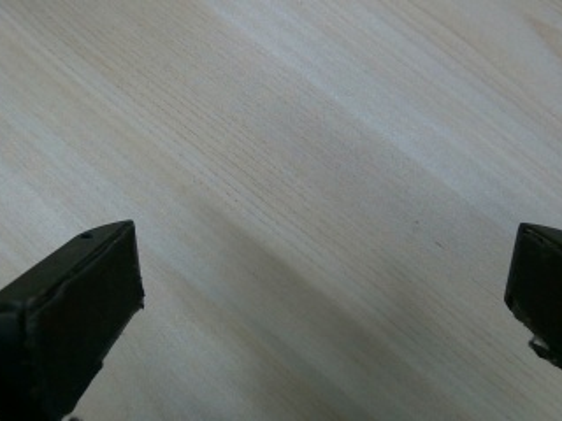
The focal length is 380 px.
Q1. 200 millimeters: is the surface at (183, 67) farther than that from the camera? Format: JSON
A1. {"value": false}

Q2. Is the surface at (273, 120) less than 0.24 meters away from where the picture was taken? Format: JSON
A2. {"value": true}

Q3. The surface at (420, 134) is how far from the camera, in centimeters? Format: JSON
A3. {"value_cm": 13.2}

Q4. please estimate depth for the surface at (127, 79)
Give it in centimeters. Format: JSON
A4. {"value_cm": 14.2}

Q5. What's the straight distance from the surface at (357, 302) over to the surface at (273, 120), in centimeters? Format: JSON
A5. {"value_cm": 7.0}

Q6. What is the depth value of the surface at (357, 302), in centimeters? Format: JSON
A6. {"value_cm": 12.6}

